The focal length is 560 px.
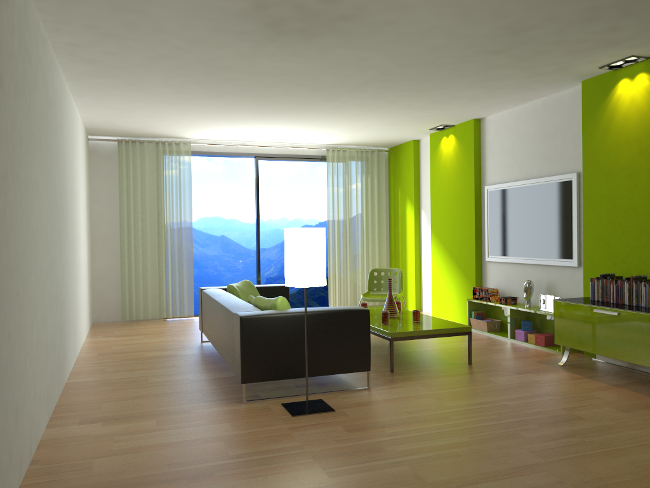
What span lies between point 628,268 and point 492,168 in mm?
2376

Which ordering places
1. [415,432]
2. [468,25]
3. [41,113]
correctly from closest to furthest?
1. [415,432]
2. [41,113]
3. [468,25]

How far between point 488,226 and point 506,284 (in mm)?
766

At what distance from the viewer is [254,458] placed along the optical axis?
9.91ft

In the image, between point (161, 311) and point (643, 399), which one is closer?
point (643, 399)

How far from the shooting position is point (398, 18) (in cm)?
377

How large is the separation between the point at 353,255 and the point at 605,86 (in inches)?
189

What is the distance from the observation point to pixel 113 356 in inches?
224

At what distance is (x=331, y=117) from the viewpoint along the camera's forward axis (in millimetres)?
6926

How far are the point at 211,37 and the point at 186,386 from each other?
2.69m

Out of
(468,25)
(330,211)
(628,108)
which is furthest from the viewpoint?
(330,211)

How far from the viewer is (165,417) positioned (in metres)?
3.74

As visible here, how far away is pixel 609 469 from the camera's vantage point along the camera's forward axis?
2816 millimetres

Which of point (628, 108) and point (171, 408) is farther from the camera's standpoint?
point (628, 108)

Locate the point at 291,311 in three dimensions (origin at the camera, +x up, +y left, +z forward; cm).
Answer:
(-50, 25, 415)

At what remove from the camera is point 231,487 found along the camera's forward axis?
105 inches

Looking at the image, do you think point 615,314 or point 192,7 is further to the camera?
point 615,314

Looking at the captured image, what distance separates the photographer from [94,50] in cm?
432

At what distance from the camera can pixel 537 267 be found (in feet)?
20.3

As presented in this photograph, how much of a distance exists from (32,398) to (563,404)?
336 centimetres

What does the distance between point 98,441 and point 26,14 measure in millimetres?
2483

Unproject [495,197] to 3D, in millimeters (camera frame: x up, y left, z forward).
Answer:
(566, -2068, 6831)

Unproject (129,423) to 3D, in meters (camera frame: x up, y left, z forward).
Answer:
(-1.15, 1.26, 3.62)
